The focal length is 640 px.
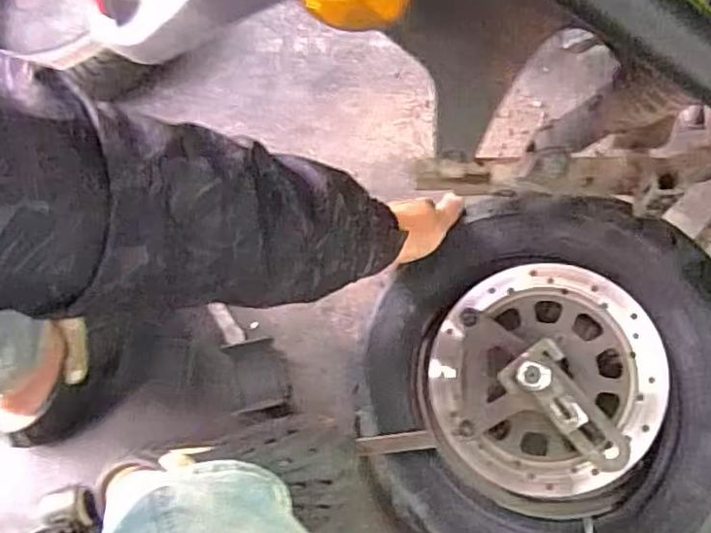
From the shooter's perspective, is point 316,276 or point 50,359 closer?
point 316,276

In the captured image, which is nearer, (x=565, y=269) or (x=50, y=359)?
(x=565, y=269)

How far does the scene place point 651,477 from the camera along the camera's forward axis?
1.796ft

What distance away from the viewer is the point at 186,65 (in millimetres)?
897

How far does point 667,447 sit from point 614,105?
0.300m

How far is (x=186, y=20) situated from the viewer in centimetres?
42.4

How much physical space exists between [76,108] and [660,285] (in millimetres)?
468

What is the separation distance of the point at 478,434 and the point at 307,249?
0.841 feet

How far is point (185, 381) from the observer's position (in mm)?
781

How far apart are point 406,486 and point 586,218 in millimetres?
334

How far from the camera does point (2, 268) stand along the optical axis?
0.308 metres

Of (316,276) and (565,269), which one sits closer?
(316,276)

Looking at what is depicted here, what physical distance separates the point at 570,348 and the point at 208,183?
0.362 meters

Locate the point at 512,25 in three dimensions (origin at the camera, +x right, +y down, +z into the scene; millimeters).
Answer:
(106, -161, 437)

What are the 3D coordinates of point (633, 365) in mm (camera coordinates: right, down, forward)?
(248, 88, 556)

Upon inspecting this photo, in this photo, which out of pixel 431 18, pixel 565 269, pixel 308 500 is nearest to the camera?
pixel 431 18

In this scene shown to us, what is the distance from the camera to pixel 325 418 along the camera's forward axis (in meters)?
0.686

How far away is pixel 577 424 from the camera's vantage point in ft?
1.767

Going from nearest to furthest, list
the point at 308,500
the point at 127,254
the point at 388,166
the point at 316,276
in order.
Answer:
the point at 127,254
the point at 316,276
the point at 308,500
the point at 388,166

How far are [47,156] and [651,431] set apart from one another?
499 millimetres

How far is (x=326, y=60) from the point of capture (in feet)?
2.953

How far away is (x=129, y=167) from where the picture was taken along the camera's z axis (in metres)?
0.348

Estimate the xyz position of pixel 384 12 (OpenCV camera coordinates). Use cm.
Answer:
(1.5, -13.0, 33.9)
